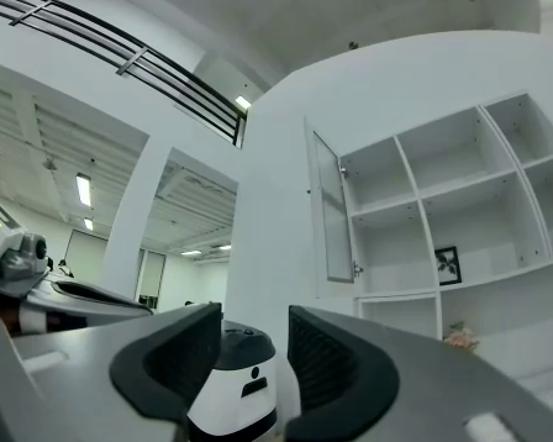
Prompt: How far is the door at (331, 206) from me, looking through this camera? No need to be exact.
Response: About 62 cm.

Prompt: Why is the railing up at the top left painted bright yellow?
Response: It isn't yellow; it's black.

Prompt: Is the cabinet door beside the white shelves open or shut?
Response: Open

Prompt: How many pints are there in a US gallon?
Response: Eight pints

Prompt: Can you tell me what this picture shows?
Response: A gripper's two black-padded fingers point into a bright white room with a wall of cubby shelves, a black railing up high, and a white and black machine between the fingers.

